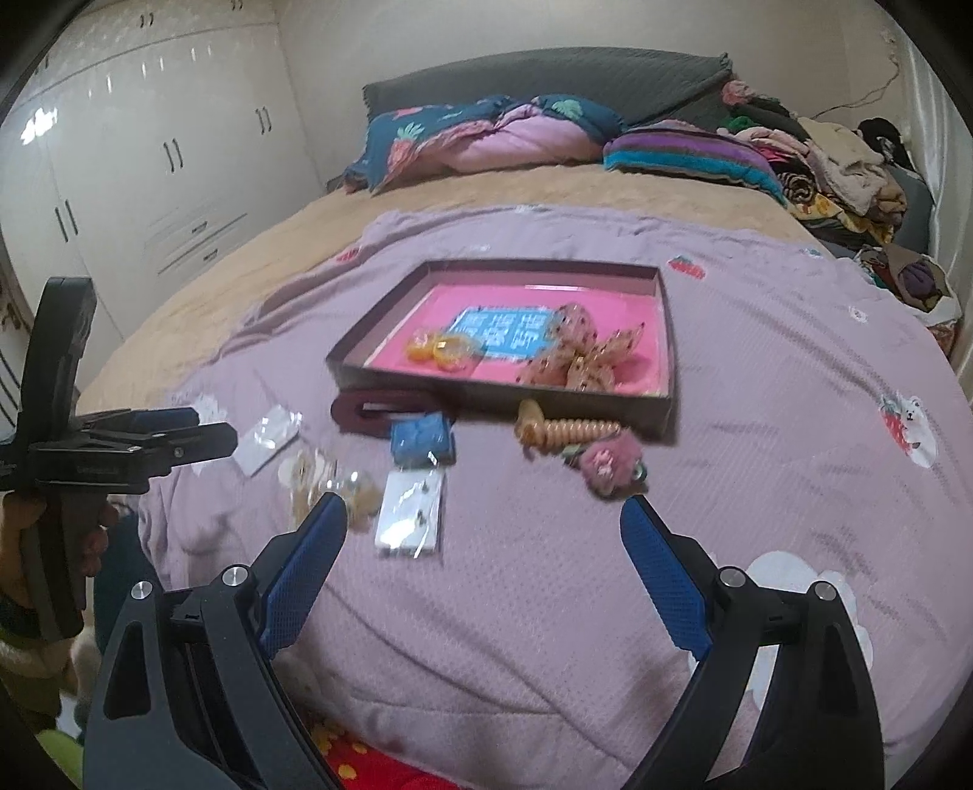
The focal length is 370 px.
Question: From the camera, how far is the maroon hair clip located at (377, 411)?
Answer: 0.305 m

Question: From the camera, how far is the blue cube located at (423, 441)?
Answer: 0.263 m

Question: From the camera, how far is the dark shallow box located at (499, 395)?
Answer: 0.278 m

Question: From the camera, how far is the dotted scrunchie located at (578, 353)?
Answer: 0.308 m

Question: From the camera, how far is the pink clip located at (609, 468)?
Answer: 0.218 m

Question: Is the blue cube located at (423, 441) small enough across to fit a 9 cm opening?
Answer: yes

